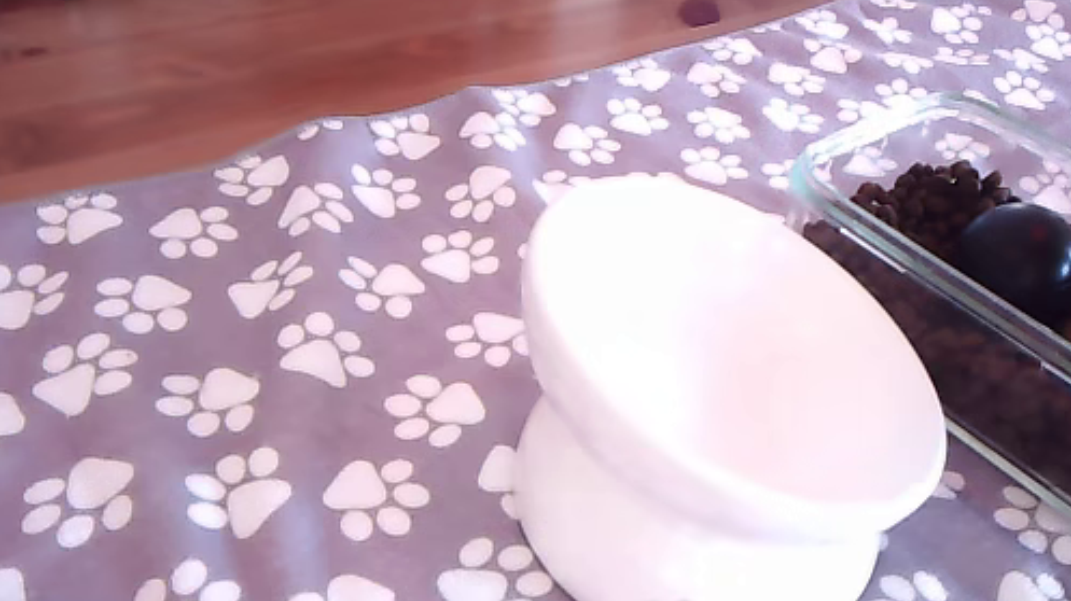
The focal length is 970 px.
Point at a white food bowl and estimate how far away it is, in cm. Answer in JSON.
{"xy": [733, 425], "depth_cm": 29.8}
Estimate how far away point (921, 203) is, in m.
0.40
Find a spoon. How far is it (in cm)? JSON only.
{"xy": [1016, 250], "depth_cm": 34.2}
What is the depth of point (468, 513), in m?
0.30
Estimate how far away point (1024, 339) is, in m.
0.30
